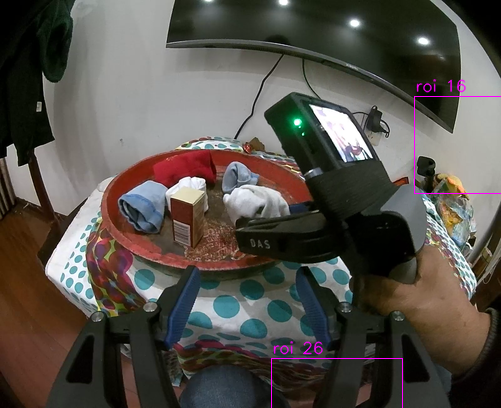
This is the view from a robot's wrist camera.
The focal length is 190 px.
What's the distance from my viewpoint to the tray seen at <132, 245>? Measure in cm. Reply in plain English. In camera coordinates, the tray seen at <132, 245> has a depth of 15.5 cm.
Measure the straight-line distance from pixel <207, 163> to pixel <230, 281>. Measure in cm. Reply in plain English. The segment joining pixel <207, 163> and pixel <230, 281> has a length of 20.4 cm.
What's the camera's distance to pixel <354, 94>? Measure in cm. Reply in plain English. The distance from the camera to pixel <354, 94> is 42.7 cm.
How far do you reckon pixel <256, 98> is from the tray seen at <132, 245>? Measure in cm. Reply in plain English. The distance from pixel <256, 98> to the tray seen at <132, 245> is 50.8 cm.
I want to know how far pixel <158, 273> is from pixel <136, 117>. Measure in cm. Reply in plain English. A string stretched from pixel <158, 273> to pixel <136, 117> would measure 61.1 cm.
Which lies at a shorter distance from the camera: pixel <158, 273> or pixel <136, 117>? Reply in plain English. Looking at pixel <158, 273> and pixel <136, 117>, the camera sits closer to pixel <158, 273>.
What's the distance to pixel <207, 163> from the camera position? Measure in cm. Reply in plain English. The camera depth at pixel <207, 163> is 31.2 cm.
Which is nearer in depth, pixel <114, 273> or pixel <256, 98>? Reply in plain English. The nearer to the camera, of pixel <114, 273> and pixel <256, 98>, is pixel <114, 273>.
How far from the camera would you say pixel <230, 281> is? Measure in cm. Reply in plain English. From where the picture was taken, pixel <230, 281> is about 19.0 cm away.
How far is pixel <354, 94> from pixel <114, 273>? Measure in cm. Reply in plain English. Pixel <354, 94> and pixel <114, 273> sit about 69.2 cm from each other.
